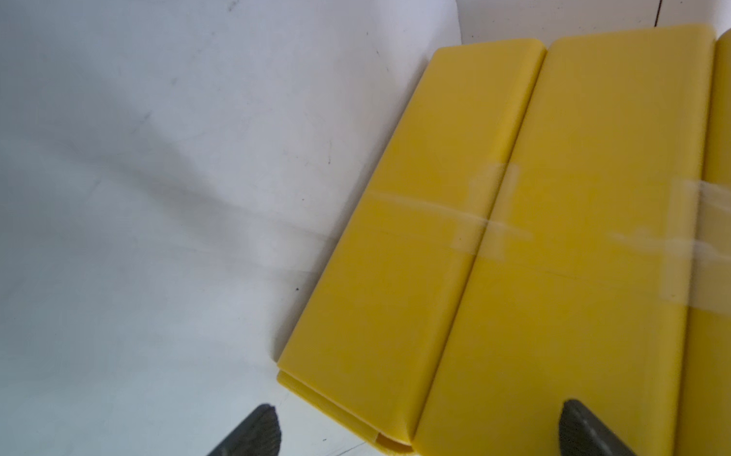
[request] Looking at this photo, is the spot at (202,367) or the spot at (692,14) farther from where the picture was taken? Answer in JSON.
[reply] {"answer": "spot at (692,14)"}
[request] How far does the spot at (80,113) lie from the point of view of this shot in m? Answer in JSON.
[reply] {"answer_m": 0.10}
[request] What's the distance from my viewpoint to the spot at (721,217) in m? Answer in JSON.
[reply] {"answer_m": 0.10}
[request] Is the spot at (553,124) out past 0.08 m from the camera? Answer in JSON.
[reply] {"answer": true}
